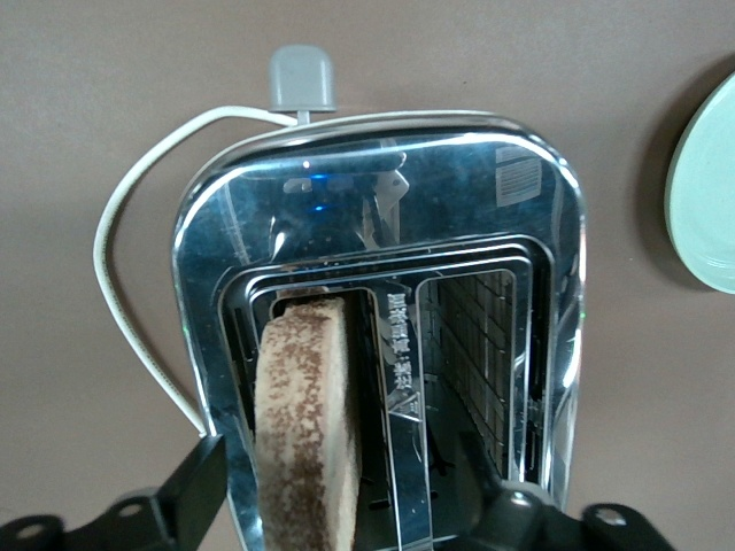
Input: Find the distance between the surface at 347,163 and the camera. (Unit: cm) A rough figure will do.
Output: About 14cm.
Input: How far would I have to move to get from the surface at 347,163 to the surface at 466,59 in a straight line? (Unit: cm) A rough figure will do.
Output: About 21cm.
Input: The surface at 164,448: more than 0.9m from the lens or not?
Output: No.
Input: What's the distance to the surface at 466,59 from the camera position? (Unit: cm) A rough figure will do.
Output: About 30cm.
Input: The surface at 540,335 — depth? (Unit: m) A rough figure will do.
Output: About 0.17m.
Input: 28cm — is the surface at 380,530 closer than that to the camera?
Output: Yes.
